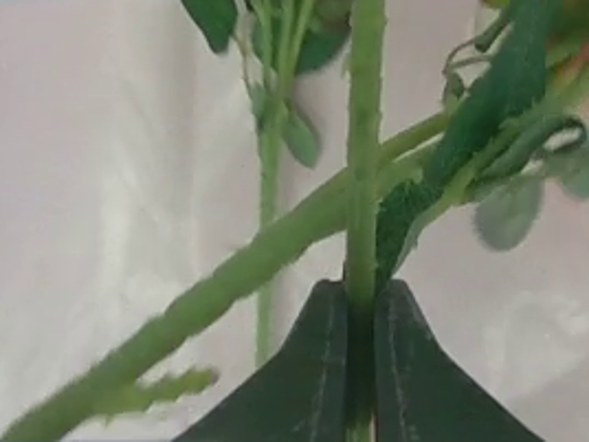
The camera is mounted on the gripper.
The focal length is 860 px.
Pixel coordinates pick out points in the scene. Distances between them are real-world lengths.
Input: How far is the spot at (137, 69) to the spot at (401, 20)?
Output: 11.2 centimeters
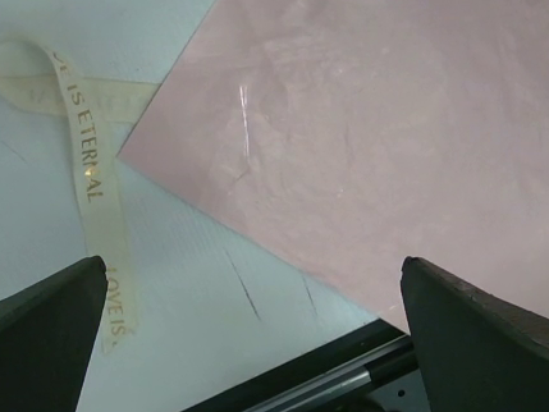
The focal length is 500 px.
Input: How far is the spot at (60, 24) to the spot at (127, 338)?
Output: 20.5 centimeters
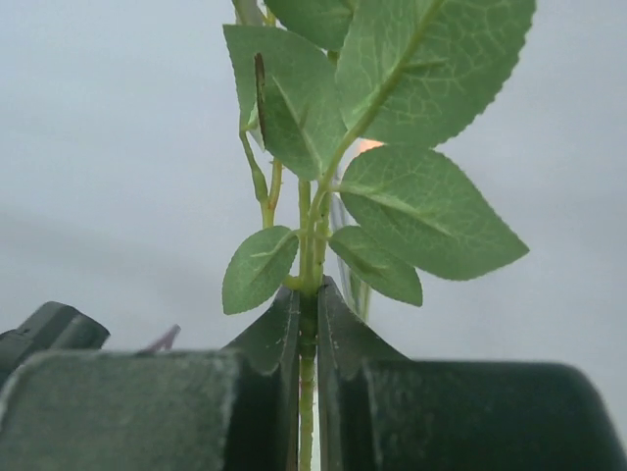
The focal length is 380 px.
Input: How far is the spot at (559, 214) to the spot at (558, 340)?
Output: 19.1 centimeters
